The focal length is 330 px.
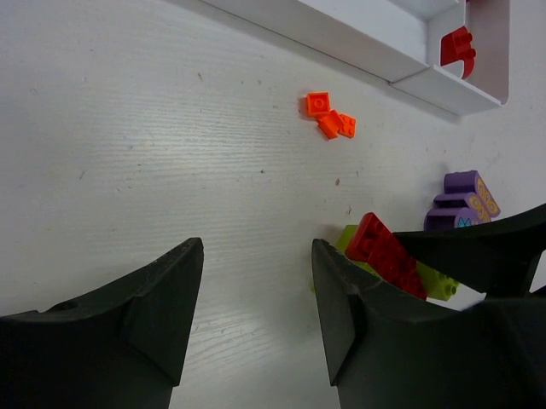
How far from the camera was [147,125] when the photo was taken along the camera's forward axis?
0.19 m

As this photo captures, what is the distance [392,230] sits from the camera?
305 mm

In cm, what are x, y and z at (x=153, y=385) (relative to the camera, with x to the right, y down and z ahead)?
(-3.2, 4.7, 8.8)

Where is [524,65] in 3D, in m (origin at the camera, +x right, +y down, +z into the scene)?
(0.350, -0.203, 0.463)

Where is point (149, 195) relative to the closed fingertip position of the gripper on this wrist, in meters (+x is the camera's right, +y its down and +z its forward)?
(-0.066, -0.024, 0.042)

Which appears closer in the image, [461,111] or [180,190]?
[180,190]

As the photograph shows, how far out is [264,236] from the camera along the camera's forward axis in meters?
0.23

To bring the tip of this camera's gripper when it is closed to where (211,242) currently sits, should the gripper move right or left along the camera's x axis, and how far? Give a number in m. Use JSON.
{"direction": "left", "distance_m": 0.034}

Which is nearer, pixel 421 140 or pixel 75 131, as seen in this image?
pixel 75 131

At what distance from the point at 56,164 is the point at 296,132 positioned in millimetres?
154

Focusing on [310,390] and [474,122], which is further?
[474,122]

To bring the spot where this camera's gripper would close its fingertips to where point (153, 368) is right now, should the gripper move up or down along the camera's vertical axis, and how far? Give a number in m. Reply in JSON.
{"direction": "down", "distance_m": 0.026}

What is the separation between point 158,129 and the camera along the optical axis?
7.66 inches

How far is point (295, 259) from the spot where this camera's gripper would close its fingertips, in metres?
0.10

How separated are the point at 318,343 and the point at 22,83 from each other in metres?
0.25

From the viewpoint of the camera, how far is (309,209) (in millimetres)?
253

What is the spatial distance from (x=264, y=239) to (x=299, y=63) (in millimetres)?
135

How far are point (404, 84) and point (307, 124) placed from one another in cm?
11.5

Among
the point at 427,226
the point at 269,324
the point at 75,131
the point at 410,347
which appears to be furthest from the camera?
the point at 427,226

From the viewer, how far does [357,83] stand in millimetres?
284

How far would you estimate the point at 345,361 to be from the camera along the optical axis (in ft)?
0.29

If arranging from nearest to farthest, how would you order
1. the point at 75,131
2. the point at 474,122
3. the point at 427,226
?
the point at 75,131 < the point at 427,226 < the point at 474,122

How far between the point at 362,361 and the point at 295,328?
18.0 centimetres

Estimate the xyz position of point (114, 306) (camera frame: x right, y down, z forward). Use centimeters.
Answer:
(-3.5, 2.1, 7.3)

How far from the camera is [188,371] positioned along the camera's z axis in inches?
7.92

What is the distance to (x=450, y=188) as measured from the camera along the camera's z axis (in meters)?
0.34

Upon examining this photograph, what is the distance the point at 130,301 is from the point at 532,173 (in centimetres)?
57.0
